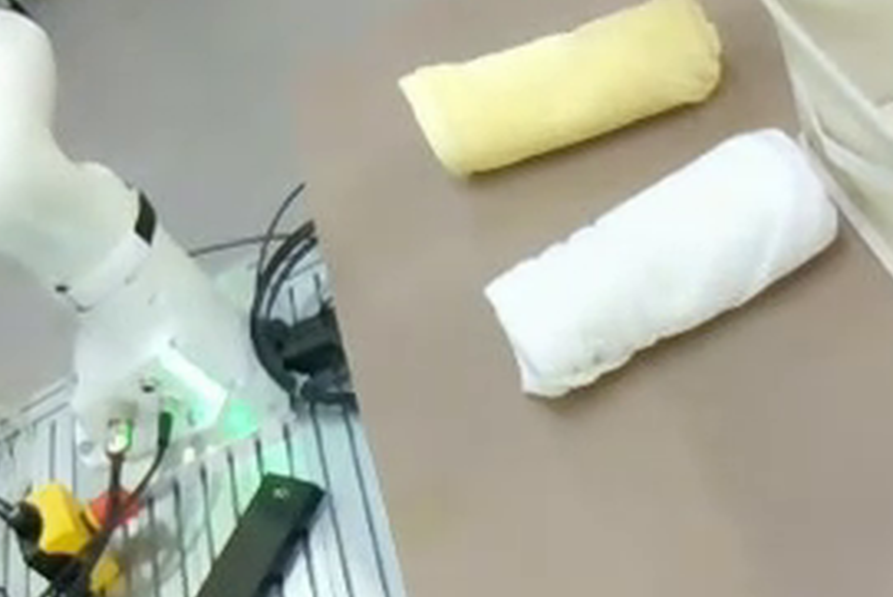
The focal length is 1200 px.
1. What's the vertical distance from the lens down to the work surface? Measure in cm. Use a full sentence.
The camera is 54.8cm above the work surface.
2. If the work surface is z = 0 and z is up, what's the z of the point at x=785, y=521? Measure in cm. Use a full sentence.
Measured up from the work surface, the point at x=785, y=521 is at 0.0cm.
